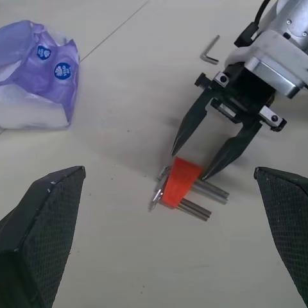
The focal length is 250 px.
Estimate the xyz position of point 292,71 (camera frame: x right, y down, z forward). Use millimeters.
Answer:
(95, -56, 174)

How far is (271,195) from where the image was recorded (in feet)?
0.30

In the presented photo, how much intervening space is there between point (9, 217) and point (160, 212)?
0.17 metres

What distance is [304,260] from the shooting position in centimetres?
7.3

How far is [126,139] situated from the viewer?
27.1cm

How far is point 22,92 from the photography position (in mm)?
247

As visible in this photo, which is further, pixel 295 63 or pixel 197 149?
pixel 197 149

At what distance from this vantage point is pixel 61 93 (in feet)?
0.91

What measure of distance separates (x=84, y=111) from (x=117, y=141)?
6.0cm

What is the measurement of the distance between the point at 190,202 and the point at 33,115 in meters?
0.19

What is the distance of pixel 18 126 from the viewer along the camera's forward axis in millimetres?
269

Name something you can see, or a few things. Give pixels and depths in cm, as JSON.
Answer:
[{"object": "loose hex key", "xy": [204, 55], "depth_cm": 36.8}]

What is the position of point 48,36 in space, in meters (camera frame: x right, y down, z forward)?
(-0.129, -0.144, 0.305)

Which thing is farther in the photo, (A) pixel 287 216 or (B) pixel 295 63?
(B) pixel 295 63

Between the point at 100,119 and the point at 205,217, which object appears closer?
the point at 205,217

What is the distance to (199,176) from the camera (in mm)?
247

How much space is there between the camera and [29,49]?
10.91 inches

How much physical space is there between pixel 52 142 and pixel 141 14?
1.011ft
